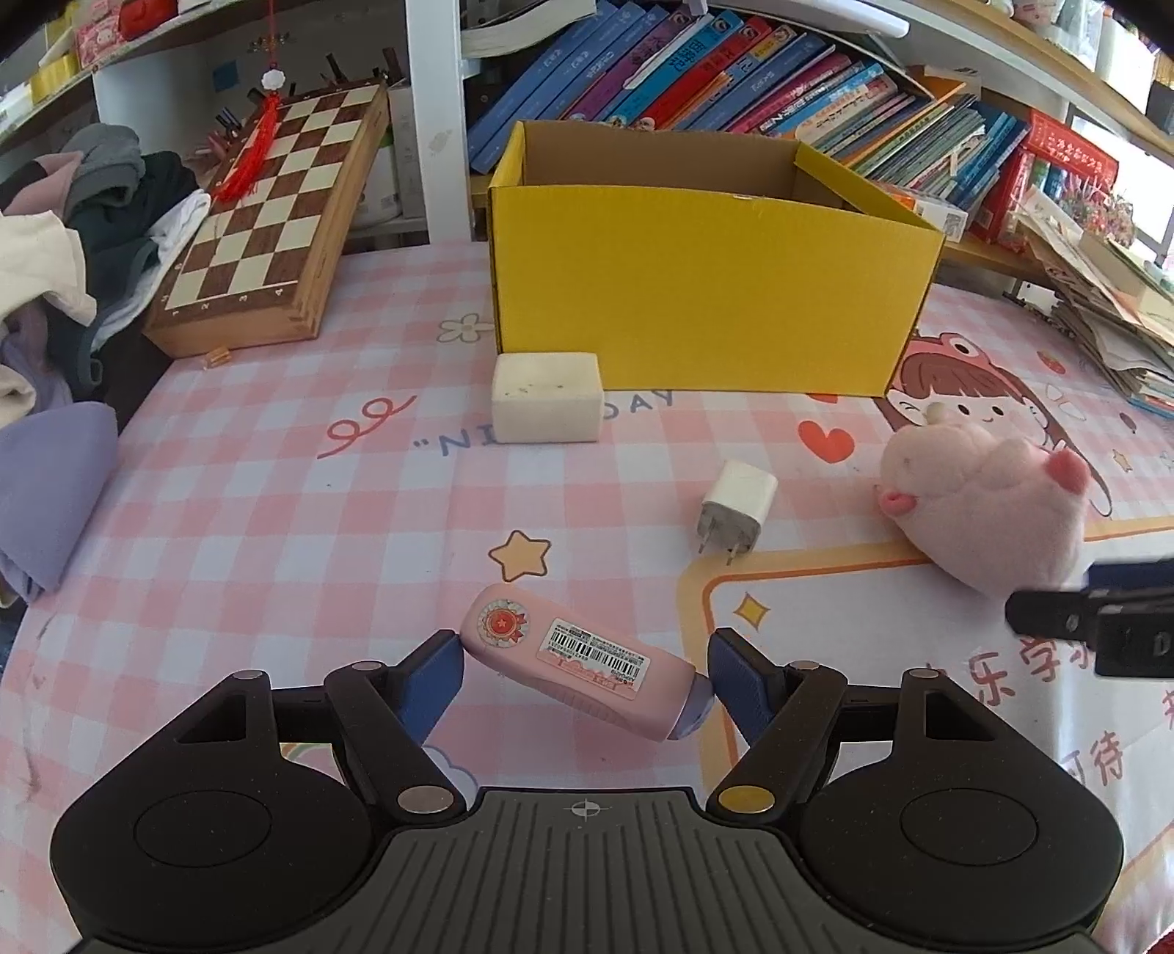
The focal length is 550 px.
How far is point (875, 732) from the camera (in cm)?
8.4
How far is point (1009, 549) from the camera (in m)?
0.163
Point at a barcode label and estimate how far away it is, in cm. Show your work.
Pixel: (588, 663)
Edges: (545, 637), (642, 679)
Size in pixels = sqrt((642 - 545)**2 + (679 - 637)**2) = 106 px
Physical size ~ 2.8 cm
Depth = focal length * physical size / size in pixels = 550 * 2.8 / 106 = 14.5 cm
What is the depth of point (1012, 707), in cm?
17.5
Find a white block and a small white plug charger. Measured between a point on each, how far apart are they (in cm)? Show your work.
White block: at (547, 397), depth ~ 25.1 cm
Small white plug charger: at (734, 503), depth ~ 21.4 cm
Offset across the image ~ 9.2 cm
Depth offset = 25.1 - 21.4 = 3.7 cm
Straight-line distance = sqrt(offset across the image**2 + depth offset**2) = sqrt(9.2**2 + 3.7**2) = 9.9 cm
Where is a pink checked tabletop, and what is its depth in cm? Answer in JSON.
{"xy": [294, 514], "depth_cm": 23.6}
